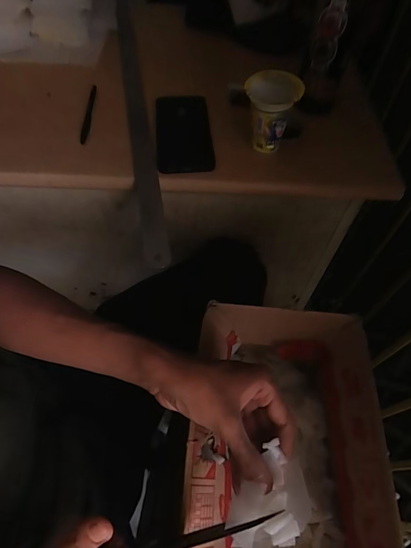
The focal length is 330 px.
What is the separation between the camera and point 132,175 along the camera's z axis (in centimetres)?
44.8

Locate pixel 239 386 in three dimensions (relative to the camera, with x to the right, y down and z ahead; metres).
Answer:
(0.028, 0.091, 0.272)

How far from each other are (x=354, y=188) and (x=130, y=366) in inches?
14.37

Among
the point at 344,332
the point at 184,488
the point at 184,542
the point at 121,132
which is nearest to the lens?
the point at 184,542

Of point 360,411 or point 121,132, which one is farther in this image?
point 121,132

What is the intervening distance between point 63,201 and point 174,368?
353 millimetres

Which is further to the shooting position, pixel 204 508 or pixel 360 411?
pixel 360 411

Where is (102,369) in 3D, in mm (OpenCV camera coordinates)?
(-93, 86, 301)

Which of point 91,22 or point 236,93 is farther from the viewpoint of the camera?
point 91,22

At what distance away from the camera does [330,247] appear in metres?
0.571

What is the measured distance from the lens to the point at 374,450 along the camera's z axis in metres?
0.310

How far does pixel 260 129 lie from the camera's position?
0.435 meters

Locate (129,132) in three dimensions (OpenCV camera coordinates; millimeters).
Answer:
(-110, -204, 481)

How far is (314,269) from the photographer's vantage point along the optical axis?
0.614 metres

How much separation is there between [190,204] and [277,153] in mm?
143

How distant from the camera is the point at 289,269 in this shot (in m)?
0.627

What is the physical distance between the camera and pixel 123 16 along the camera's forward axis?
0.679m

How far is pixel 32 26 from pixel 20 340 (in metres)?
0.555

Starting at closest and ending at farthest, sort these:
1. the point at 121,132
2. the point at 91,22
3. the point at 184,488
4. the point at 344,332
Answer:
the point at 184,488
the point at 344,332
the point at 121,132
the point at 91,22

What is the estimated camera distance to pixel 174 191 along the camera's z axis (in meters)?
0.456

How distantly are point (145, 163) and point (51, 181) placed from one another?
0.130 m

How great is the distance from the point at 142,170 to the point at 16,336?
0.261 metres

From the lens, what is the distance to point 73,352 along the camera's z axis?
0.299m
